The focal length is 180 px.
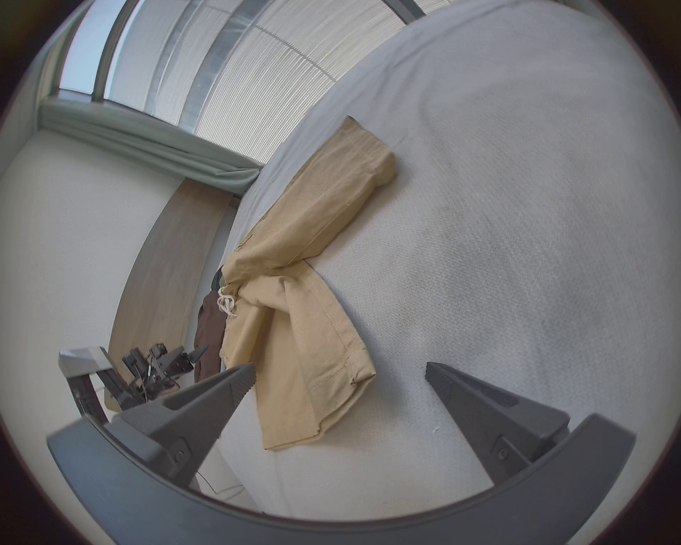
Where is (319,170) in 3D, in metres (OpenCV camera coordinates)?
(-0.032, -0.155, 0.259)

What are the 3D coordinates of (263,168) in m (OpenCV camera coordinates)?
(-0.494, -0.671, 1.038)

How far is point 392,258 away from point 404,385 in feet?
0.266

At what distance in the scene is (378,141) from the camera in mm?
174

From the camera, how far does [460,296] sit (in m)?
0.084

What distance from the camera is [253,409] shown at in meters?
0.219

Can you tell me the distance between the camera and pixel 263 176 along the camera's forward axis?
851mm

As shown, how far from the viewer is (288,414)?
0.154 metres

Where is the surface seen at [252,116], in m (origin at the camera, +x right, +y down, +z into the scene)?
(-0.534, -0.949, 0.843)

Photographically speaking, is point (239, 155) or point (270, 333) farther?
point (239, 155)

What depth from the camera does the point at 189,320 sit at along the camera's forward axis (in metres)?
0.772

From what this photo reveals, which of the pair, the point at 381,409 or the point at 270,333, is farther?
the point at 270,333

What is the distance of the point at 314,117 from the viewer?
0.558 m

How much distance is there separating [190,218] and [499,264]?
140.8cm

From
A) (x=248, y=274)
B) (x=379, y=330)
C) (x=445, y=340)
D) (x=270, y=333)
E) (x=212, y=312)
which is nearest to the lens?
(x=445, y=340)

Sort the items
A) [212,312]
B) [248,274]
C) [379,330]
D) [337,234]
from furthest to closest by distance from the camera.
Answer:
[212,312]
[248,274]
[337,234]
[379,330]

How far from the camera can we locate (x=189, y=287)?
0.828 meters

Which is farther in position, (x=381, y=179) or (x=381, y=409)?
(x=381, y=179)

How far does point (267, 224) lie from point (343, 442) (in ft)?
1.218

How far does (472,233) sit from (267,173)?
91.5cm

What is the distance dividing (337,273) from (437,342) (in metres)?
0.103

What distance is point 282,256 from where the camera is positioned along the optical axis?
207mm

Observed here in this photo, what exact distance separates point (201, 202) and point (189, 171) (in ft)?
0.764
